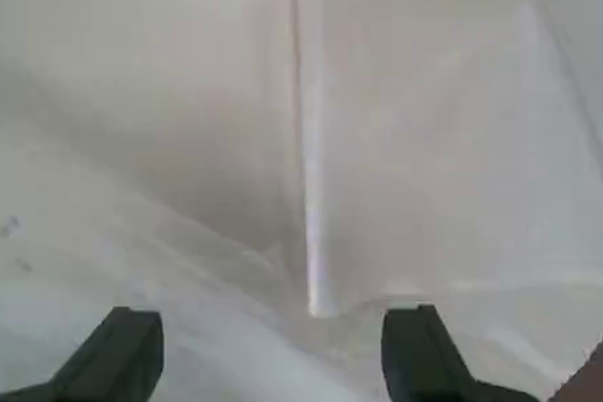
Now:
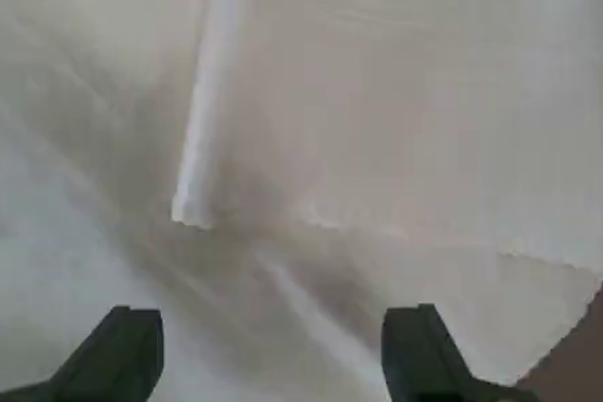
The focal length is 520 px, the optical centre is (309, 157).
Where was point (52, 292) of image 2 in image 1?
[245, 371]
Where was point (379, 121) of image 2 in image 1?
[430, 218]
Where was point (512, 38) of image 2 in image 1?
[512, 138]
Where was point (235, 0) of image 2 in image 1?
[318, 171]
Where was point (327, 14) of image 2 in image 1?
[379, 161]
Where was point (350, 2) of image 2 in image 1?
[392, 149]
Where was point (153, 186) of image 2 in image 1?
[292, 294]
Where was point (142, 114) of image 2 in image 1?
[276, 253]
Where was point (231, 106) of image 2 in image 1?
[330, 235]
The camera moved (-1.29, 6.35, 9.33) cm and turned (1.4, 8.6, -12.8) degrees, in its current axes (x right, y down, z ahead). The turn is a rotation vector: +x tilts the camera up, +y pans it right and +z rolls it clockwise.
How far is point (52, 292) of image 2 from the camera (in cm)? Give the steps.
In image 1: (245, 371)
Lens distortion: small
With the camera's turn undone = (245, 371) rotated by (-1.4, -8.6, 12.8) degrees = (113, 365)
Parallax in y = 365 - 292 = 73 px
Pixels from centre = 365 - 157 = 208 px
Depth = (focal length * move down - pixels from centre * move ahead) / parallax = (520 * 6.35 - 208 * 9.33) / 73 = (3302 - 1940.64) / 73 = 1361.36 / 73 = 18.6 cm
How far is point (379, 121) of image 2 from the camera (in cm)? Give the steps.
In image 1: (430, 218)
Lens distortion: small
With the camera's turn undone = (430, 218) rotated by (-1.4, -8.6, 12.8) degrees = (333, 246)
Parallax in y = 246 - 121 = 125 px
Pixels from centre = 246 - 157 = 89 px
Depth = (focal length * move down - pixels from centre * move ahead) / parallax = (520 * 6.35 - 89 * 9.33) / 125 = (3302 - 830.37) / 125 = 2471.63 / 125 = 19.8 cm
